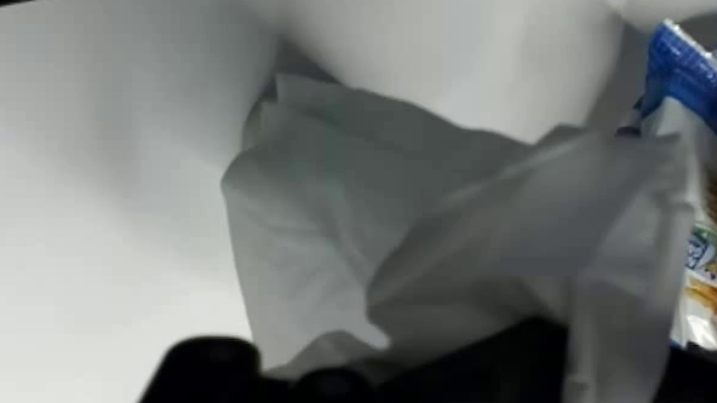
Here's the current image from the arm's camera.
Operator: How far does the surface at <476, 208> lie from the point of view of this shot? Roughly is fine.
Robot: 16 cm
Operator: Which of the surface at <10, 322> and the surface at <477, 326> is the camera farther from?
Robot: The surface at <10, 322>
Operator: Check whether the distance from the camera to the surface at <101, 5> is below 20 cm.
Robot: No
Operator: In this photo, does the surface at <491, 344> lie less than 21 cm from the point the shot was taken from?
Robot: Yes
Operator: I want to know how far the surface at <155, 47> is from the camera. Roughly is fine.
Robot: 32 cm
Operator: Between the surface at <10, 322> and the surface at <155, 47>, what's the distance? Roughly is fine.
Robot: 11 cm
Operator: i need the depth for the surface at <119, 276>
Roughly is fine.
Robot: 33 cm
